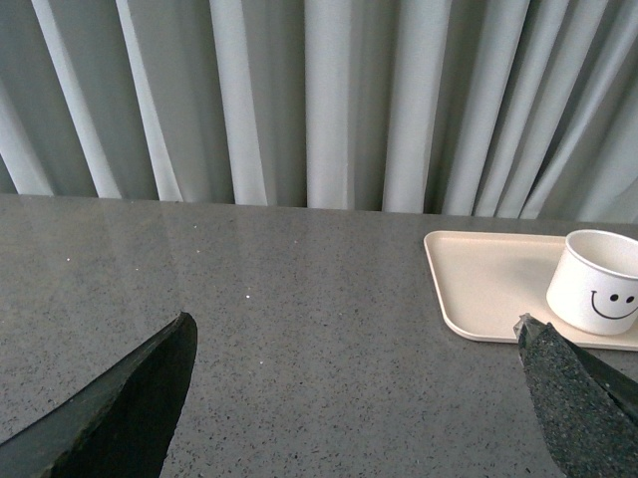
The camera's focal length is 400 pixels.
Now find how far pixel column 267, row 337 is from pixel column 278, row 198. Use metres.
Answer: Approximately 0.346 metres
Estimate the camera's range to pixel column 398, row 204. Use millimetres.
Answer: Approximately 692 millimetres
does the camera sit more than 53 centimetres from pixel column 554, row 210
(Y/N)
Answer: Y
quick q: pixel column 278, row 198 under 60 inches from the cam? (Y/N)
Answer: Y
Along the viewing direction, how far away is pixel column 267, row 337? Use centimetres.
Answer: Approximately 42.6 centimetres
